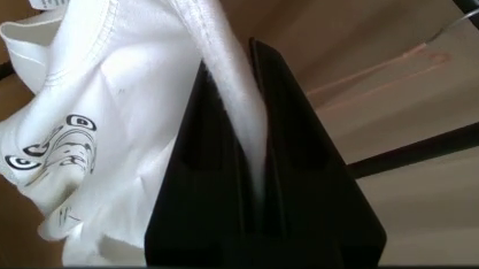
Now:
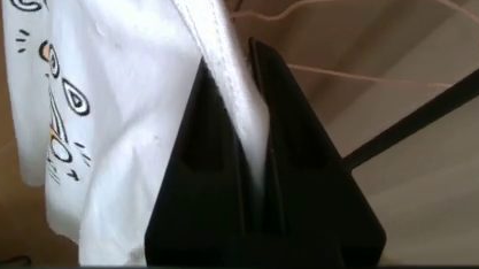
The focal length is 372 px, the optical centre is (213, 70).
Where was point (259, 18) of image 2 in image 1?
[235, 15]
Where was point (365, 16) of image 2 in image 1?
[340, 33]
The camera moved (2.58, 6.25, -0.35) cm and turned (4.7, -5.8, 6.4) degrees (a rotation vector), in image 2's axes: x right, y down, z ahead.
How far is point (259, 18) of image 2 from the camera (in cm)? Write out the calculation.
Match in image 1: (235, 15)
Lens distortion: small
Corrected for the turn = (235, 15) rotated by (-4.7, 5.8, -6.4) degrees = (268, 41)
Shift in y = 41 - 18 = 23 px
Pixels from centre = 41 - 70 = -29 px
Depth = (focal length × move down - pixels from centre × move ahead) / shift = (372 × 6.25 - (-29) × (-0.35)) / 23 = (2325 - 10.15) / 23 = 2314.85 / 23 = 100.6 cm
